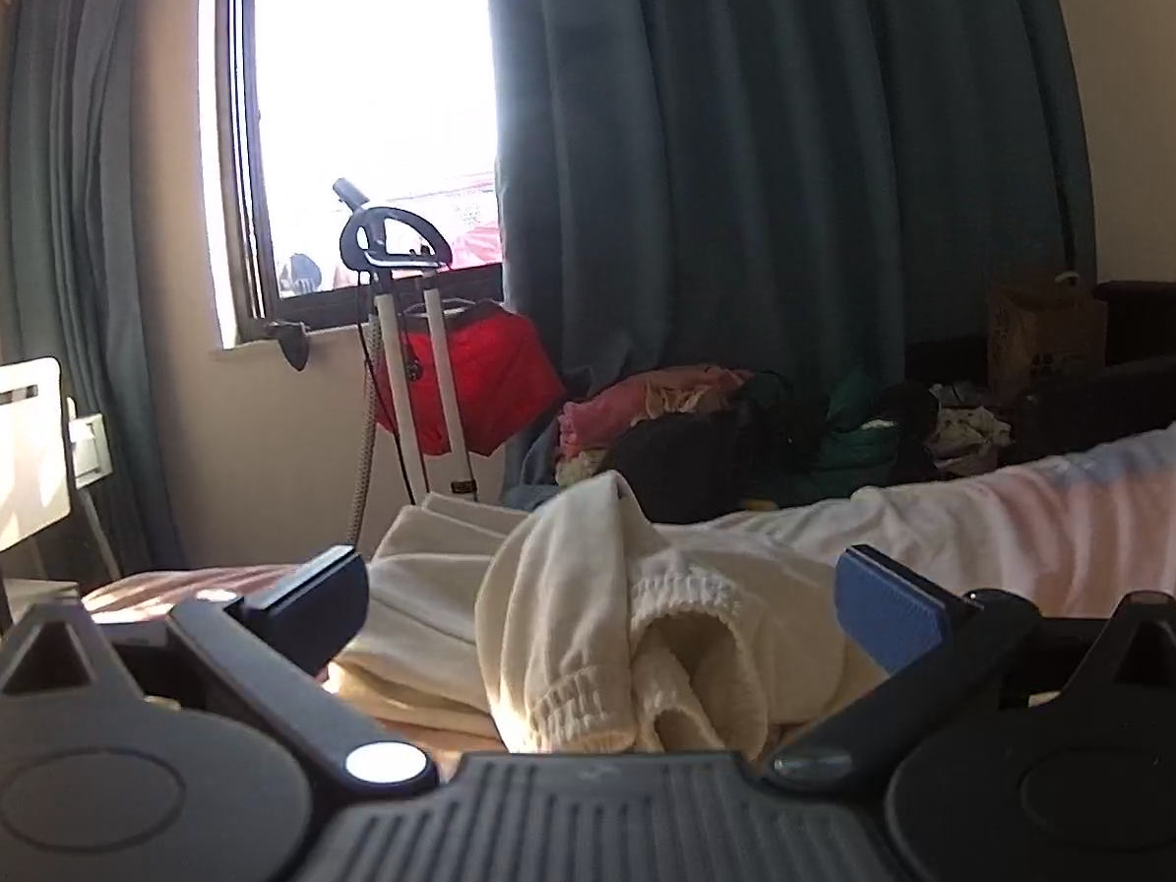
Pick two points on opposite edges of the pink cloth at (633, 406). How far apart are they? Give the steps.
True span ≈ 38.4 cm
Endpoints: (559, 432), (736, 372)
Span in pixels = √((736 - 559)² + (432 - 372)²) = 187 px
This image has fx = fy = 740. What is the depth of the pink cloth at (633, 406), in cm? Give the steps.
Depth = focal length × true span / span in pixels = 740 × 38.4 / 187 = 152.0 cm
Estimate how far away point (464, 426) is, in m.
1.413
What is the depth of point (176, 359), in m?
1.699
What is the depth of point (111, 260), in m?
1.606
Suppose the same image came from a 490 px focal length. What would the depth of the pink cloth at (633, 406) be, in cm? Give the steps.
Depth = focal length × true span / span in pixels = 490 × 38.4 / 187 = 100.6 cm
